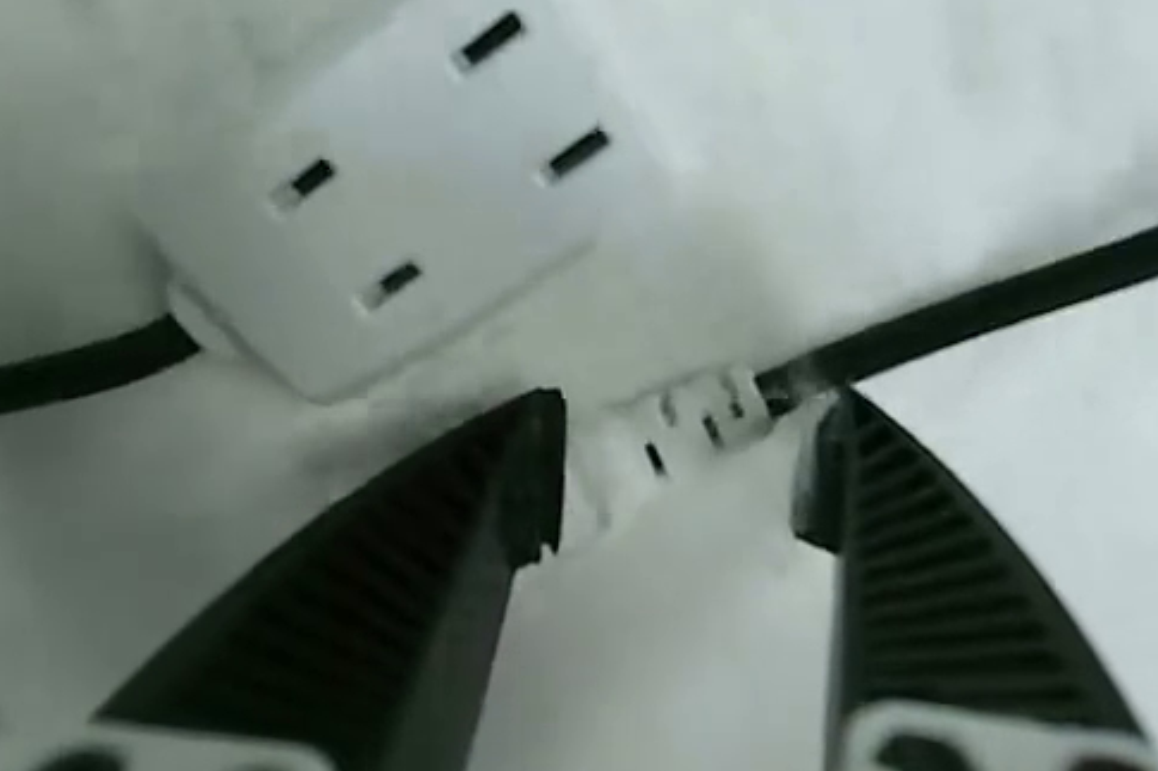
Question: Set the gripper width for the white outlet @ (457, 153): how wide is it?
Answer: 3.1 cm.

